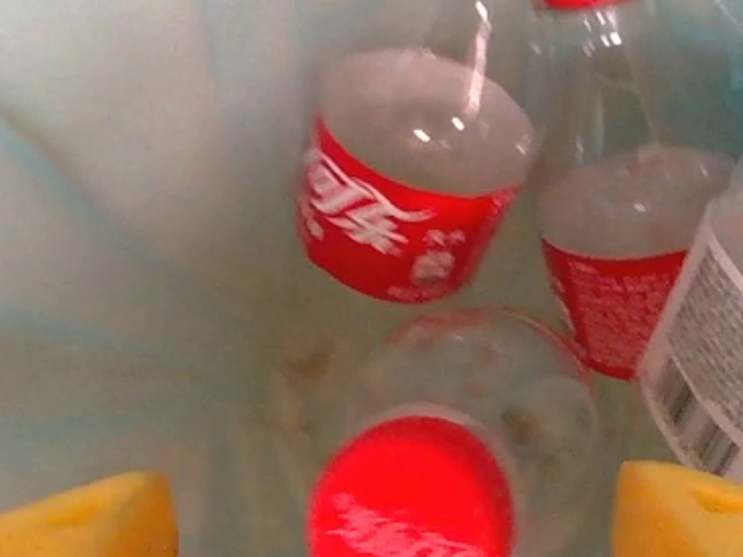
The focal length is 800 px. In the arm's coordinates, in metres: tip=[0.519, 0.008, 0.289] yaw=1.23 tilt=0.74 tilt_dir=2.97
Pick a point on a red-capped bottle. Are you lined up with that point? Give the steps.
Red-capped bottle: at (415, 521)
Going straight down, the gripper lands at: (412, 497)
Gap right in the picture ≈ 0.000 m
Gap up in the picture ≈ -0.004 m
Picture right, in the arm's axes = (cos(yaw), sin(yaw)) = (cos(1.23), sin(1.23)) = (0.334, 0.942)
Picture up, in the arm's axes = (-sin(yaw), cos(yaw)) = (-0.942, 0.334)
Move = gap right × picture right + gap up × picture up = 0.000 × (0.334, 0.942) + (-0.004) × (-0.942, 0.334) = (0.004, -0.001) m
Target = tip + move = (0.519, 0.008) + (0.004, -0.001) = (0.523, 0.007) m
Distance to move = √(0.004² + (-0.001)²) = 0.004 m
Lined up (within 0.02 m)? 0.004 < 0.02, so yes
